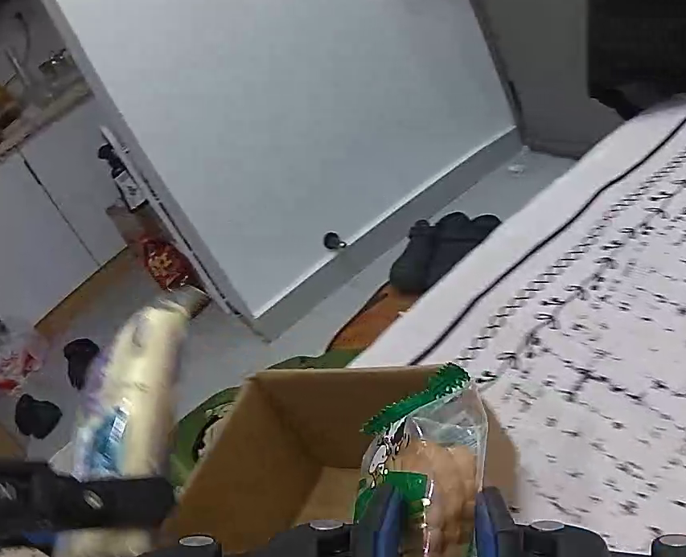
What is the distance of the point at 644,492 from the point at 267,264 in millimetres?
1233

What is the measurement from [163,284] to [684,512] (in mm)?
1633

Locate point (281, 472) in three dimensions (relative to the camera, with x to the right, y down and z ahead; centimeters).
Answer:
(-4.3, 12.6, 38.0)

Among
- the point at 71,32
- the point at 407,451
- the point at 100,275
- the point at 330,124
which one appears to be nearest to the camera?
the point at 407,451

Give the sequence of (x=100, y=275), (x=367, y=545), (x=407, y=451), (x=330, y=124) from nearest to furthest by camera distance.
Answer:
(x=367, y=545) < (x=407, y=451) < (x=330, y=124) < (x=100, y=275)

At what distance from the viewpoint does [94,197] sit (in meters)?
2.347

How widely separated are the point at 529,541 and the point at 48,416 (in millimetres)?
1933

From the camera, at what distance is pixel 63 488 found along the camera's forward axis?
5.82 inches

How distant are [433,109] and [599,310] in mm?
1231

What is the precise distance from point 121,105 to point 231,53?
0.266 meters

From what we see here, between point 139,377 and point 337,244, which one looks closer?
point 139,377

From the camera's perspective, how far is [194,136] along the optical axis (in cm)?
129.0

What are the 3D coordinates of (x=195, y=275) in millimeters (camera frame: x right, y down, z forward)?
(-442, -17, 1757)

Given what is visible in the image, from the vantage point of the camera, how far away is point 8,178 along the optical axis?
2.152m

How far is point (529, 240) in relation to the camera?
487 mm

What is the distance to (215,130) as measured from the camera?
130.8cm

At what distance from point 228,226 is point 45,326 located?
141.7cm

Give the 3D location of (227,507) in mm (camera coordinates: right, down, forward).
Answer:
(-73, 135, 340)

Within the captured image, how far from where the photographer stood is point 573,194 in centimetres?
51.1

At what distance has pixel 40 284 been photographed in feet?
7.650

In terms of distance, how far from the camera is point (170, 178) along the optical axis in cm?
129.3

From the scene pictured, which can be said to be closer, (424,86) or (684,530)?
(684,530)

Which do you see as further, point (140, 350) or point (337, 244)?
point (337, 244)
